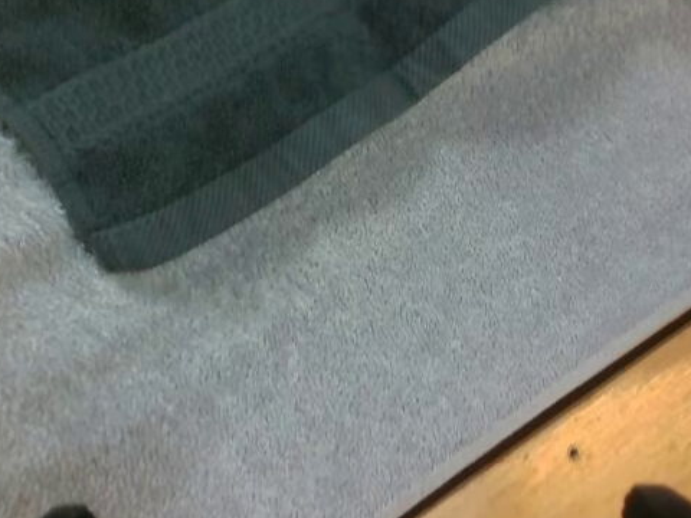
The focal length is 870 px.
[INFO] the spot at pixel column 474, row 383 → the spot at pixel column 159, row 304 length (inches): 5.2
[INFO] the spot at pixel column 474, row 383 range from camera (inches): 13.9
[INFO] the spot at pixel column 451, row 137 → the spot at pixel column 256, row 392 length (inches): 5.1
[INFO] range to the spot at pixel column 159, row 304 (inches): 12.0
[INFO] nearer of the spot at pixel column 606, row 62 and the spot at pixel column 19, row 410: spot at pixel column 19, row 410
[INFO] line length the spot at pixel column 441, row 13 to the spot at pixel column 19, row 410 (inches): 8.8
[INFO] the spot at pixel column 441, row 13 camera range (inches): 14.2
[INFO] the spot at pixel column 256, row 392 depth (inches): 12.5
